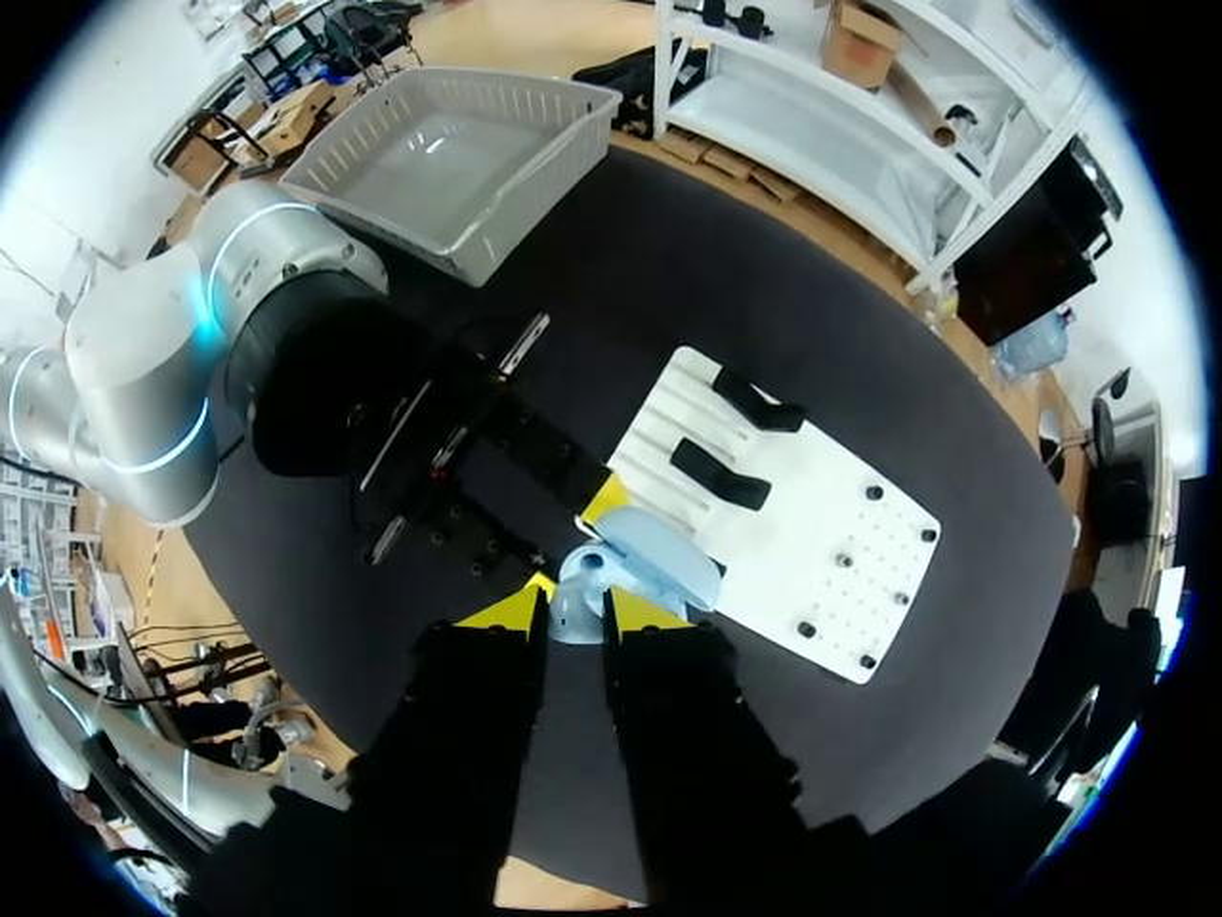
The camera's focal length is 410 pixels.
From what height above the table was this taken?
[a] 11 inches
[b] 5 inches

a

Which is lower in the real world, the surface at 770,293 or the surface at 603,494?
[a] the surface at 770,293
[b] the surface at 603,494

a

